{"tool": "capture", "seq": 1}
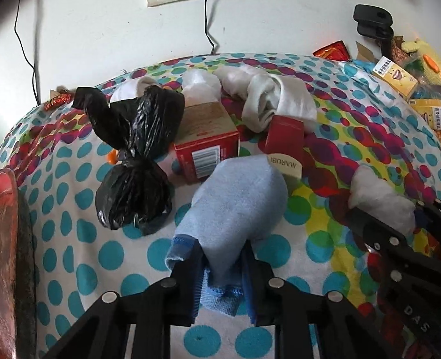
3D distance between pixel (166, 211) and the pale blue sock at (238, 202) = 5.7 cm
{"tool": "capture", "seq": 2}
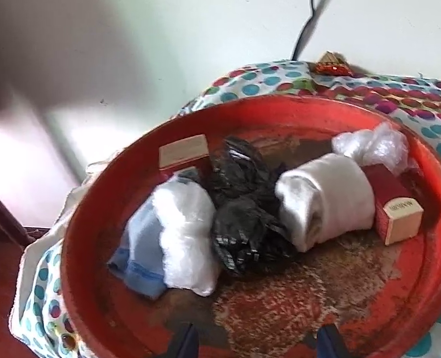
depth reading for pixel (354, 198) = 19.4 cm
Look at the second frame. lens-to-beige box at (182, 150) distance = 27.5 cm
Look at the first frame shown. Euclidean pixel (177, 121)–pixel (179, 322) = 10.9 cm
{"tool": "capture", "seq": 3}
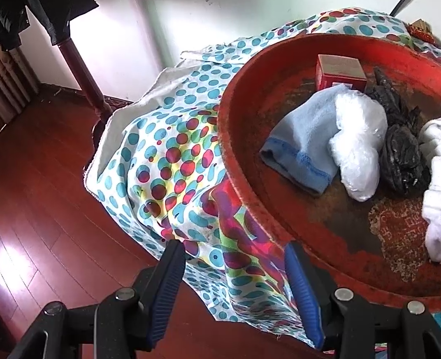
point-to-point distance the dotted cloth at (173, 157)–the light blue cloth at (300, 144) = 24.0 cm
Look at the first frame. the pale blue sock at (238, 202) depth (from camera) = 10.6 cm
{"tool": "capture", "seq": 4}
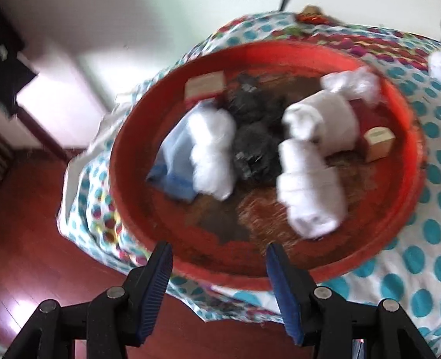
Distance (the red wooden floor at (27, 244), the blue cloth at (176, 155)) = 148.8 cm
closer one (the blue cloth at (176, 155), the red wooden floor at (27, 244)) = The blue cloth
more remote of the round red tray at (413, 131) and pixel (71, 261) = Pixel (71, 261)
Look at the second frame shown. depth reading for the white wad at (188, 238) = 19.3 cm
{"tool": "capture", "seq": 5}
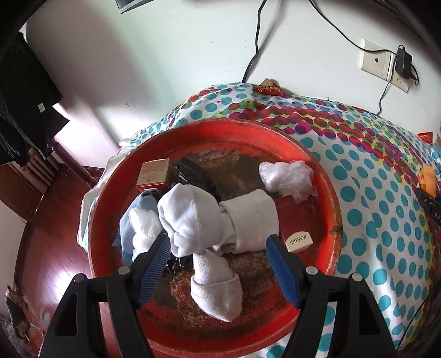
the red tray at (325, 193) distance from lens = 16.7 cm
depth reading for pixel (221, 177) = 24.6 cm
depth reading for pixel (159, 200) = 20.0 cm
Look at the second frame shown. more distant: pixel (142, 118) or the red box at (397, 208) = Pixel (142, 118)
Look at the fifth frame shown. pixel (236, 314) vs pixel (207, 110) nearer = Pixel (236, 314)
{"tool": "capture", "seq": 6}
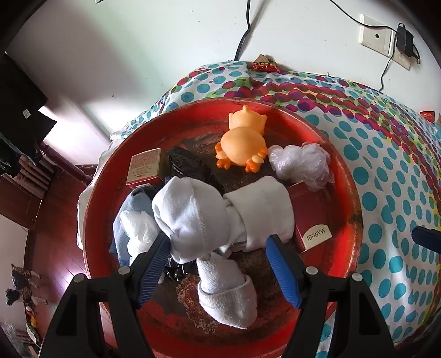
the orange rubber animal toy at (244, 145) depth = 17.2 cm
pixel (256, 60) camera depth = 29.7 cm
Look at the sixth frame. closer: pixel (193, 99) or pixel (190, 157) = Pixel (190, 157)
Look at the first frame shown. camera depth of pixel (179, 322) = 6.0 cm
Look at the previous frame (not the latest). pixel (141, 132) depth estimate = 61.4 cm
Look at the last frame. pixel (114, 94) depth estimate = 45.9 cm
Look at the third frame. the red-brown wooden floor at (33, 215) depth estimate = 103.3 cm
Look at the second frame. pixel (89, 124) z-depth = 75.5 cm
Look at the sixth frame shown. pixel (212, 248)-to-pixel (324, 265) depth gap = 2.1 cm
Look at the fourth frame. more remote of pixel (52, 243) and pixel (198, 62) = Pixel (52, 243)
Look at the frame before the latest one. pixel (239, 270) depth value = 17.2 cm
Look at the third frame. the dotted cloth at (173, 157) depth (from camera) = 38.4 cm
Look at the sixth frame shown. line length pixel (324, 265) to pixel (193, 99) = 32.0 cm
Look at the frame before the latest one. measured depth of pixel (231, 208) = 16.2 cm
